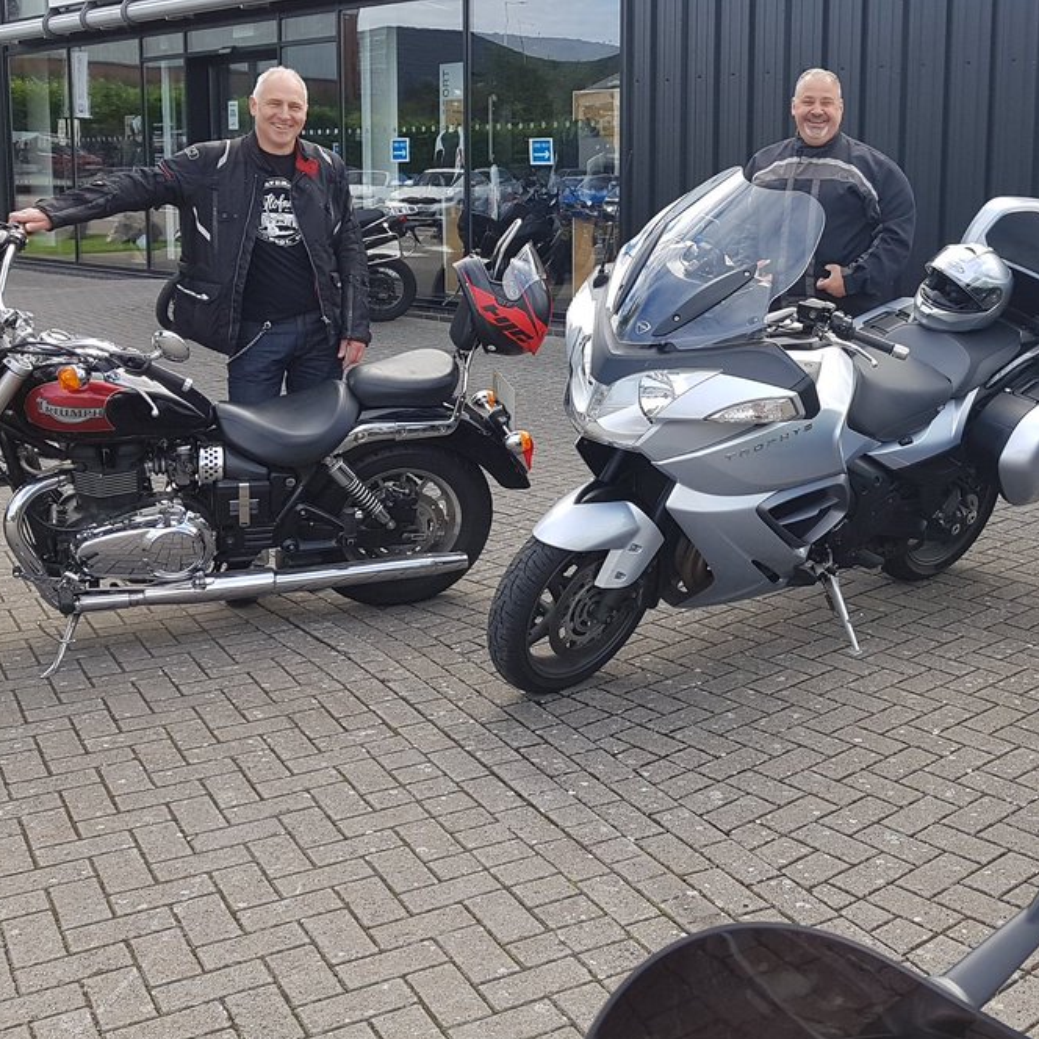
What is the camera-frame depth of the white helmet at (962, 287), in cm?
476.2
